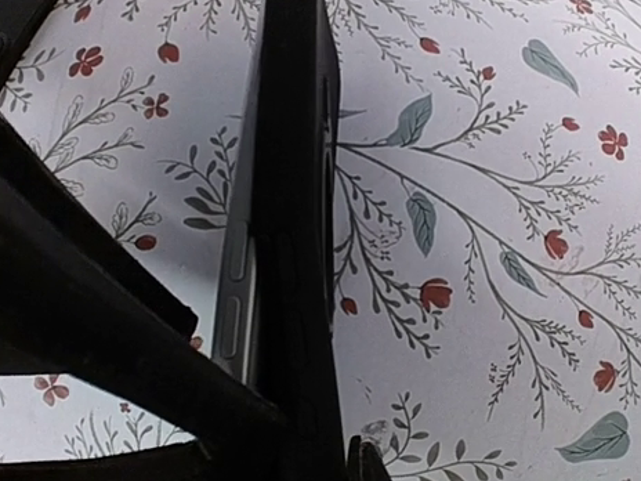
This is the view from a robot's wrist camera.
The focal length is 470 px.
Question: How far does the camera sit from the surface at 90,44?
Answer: 18.2 cm

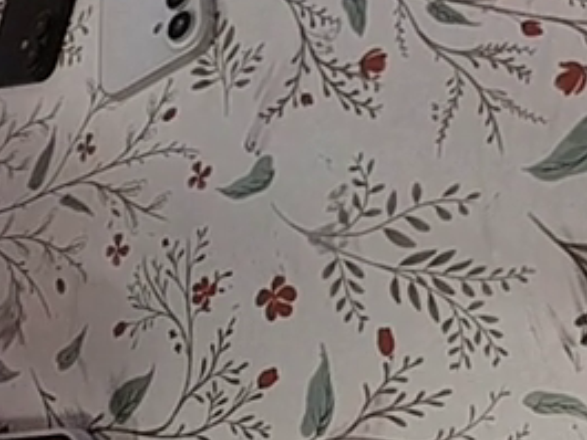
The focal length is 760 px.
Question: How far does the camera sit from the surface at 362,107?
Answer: 27.3 cm

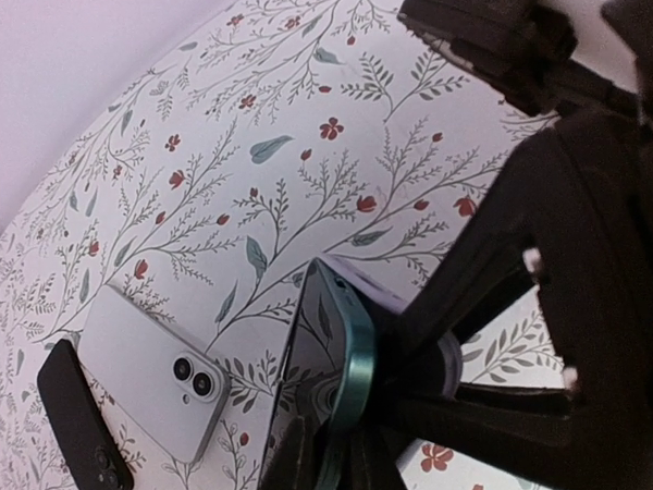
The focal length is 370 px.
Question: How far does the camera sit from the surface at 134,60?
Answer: 34.9 cm

